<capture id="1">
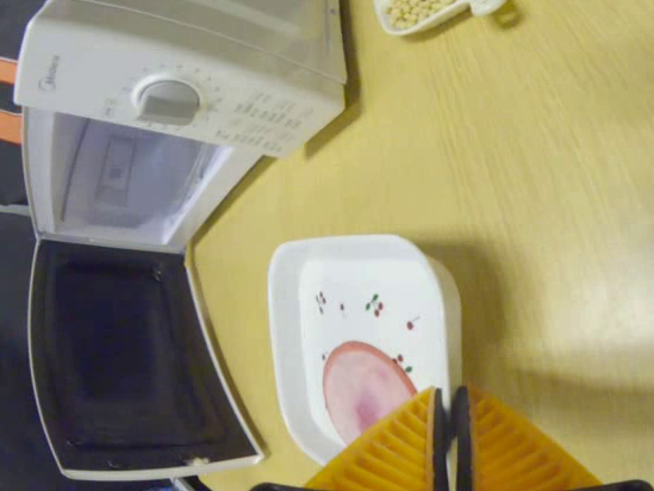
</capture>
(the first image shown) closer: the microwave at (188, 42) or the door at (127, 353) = microwave
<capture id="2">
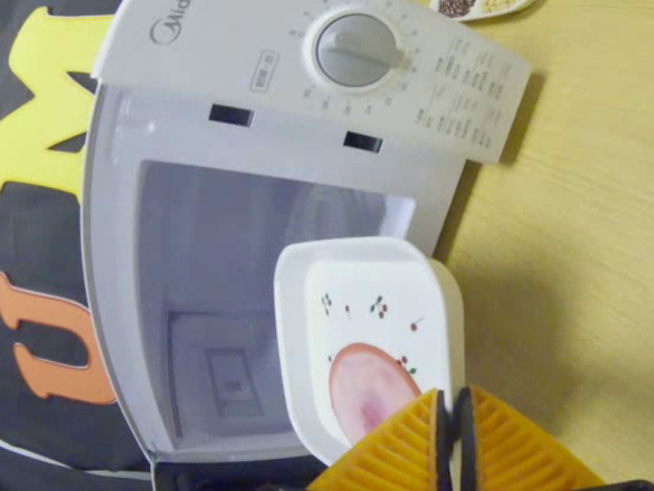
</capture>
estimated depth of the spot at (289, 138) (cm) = 20.4
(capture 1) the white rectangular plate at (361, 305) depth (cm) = 21.7
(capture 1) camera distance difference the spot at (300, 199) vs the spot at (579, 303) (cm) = 18.1
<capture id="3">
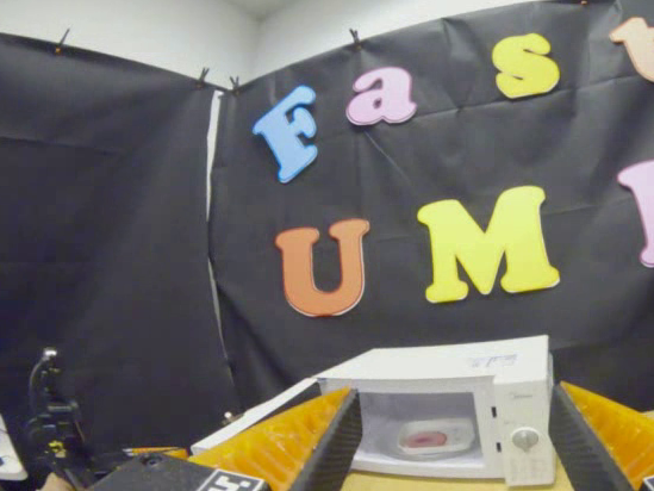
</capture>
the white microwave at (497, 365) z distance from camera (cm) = 55.6
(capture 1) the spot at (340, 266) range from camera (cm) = 23.3
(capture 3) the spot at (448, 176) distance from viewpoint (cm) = 101.0
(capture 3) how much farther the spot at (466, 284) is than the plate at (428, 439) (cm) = 29.9
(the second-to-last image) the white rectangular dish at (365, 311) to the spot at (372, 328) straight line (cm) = 1.1
